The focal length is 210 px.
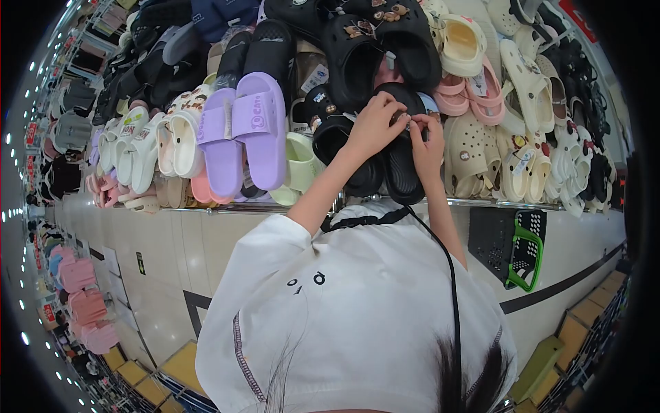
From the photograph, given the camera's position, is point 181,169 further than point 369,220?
Yes

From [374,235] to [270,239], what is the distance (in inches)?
6.55

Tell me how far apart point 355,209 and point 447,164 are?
29.5 centimetres

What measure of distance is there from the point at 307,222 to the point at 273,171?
15.4cm

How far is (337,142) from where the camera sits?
1.278 ft

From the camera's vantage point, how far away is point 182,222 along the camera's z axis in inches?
61.67

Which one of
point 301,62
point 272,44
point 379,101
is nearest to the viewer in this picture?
point 379,101

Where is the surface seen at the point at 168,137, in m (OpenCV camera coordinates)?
(-0.461, -0.216, 0.507)

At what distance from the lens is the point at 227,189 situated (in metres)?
0.466

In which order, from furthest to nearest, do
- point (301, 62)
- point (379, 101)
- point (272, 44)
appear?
point (301, 62)
point (272, 44)
point (379, 101)

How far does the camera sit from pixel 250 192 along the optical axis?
622 millimetres

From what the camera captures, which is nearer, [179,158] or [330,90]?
[330,90]

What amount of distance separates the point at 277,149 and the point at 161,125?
0.337 metres

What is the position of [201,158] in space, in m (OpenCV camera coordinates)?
(-0.290, -0.123, 0.459)

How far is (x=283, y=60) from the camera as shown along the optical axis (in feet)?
1.238

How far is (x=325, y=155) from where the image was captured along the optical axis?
1.329 feet

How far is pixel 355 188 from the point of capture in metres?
0.414

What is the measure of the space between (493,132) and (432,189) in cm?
35.4

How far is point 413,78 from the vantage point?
0.336 meters

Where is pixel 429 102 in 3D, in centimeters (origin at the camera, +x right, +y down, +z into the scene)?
(24.4, -23.0, 37.3)

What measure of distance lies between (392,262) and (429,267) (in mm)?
53

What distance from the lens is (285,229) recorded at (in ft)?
1.065
